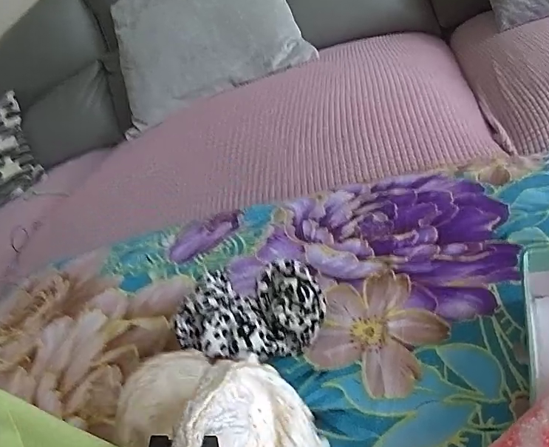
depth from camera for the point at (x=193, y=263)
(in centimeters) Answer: 38.0 cm from the camera.
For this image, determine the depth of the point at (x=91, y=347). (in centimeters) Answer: Approximately 33.6 cm.
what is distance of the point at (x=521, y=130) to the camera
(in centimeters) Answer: Estimated at 40.5 cm.
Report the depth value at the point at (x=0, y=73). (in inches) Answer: About 48.8 in from the camera.
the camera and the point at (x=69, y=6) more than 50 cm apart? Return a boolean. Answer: true
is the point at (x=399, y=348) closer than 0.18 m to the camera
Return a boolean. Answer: false
